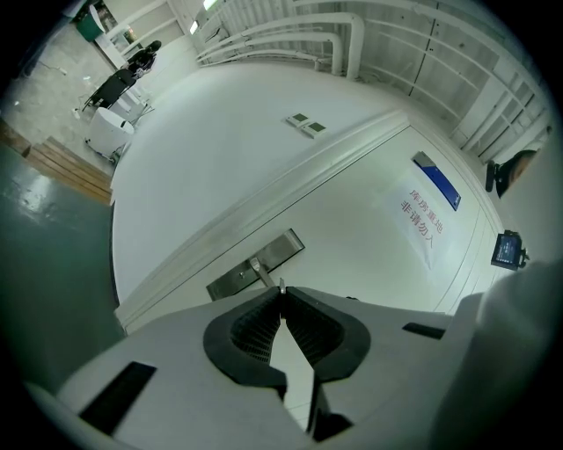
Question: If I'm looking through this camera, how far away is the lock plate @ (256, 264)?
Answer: 31.5 cm

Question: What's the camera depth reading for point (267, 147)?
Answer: 50.4 cm

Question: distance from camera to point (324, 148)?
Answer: 42.5 cm

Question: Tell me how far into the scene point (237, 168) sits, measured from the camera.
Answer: 49.6 cm

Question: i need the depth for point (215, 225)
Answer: 41.0 cm

